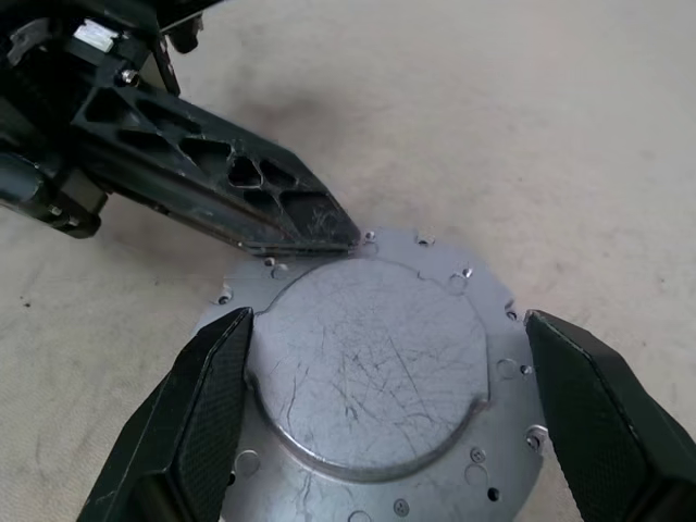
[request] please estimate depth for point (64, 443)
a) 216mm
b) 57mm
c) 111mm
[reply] c) 111mm
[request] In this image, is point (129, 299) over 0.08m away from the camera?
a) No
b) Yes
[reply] b) Yes
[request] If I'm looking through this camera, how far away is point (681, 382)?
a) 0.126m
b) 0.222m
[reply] a) 0.126m
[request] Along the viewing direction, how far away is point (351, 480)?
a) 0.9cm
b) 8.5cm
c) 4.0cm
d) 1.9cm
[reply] b) 8.5cm
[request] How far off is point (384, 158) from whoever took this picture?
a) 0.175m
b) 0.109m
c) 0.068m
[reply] a) 0.175m
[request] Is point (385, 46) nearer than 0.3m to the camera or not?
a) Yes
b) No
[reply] a) Yes
